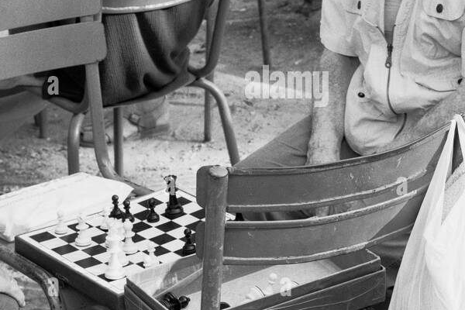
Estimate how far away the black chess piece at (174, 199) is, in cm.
272.3
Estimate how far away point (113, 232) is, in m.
2.520
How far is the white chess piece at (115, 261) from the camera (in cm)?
243.4
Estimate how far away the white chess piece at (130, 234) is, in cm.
255.1
